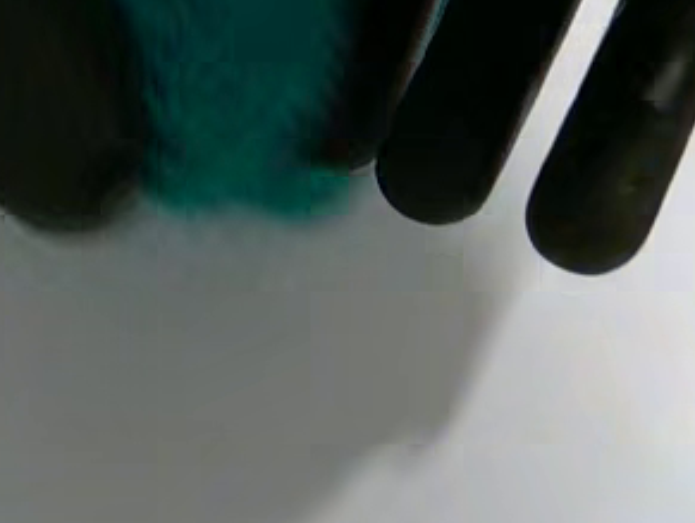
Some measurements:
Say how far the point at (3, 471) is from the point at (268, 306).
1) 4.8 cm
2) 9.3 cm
1) 4.8 cm
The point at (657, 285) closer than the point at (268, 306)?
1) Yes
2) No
2) No
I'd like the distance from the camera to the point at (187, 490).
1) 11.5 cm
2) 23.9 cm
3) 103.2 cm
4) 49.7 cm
1) 11.5 cm
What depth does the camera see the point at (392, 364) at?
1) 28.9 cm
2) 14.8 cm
2) 14.8 cm
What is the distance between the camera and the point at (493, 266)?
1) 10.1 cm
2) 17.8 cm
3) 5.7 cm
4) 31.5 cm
2) 17.8 cm
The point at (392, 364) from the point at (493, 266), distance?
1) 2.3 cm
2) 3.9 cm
2) 3.9 cm
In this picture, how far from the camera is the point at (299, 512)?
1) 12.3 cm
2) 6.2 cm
1) 12.3 cm
